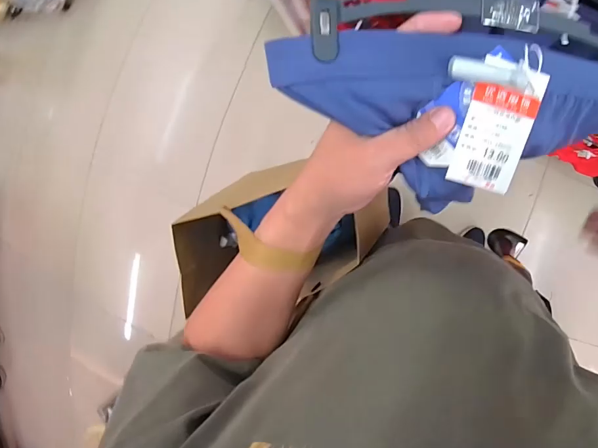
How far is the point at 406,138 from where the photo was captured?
0.816 feet

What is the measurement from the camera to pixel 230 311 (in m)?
0.32

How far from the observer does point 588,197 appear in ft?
3.98

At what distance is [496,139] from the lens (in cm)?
24.0

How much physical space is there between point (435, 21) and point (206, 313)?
0.28 meters

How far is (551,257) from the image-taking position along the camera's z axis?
135.8cm

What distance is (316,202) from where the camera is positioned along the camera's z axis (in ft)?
0.94

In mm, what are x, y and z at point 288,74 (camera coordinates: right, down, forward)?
(-10, -86, 223)

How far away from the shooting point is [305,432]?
19.1 cm

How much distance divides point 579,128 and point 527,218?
1.27m

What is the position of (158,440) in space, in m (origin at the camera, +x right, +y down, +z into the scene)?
(-0.096, 0.130, 0.215)

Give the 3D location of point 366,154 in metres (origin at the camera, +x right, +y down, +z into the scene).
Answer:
(0.042, -0.045, 0.255)

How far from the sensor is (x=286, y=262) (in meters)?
0.31

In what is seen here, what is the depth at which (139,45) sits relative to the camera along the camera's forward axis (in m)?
1.46
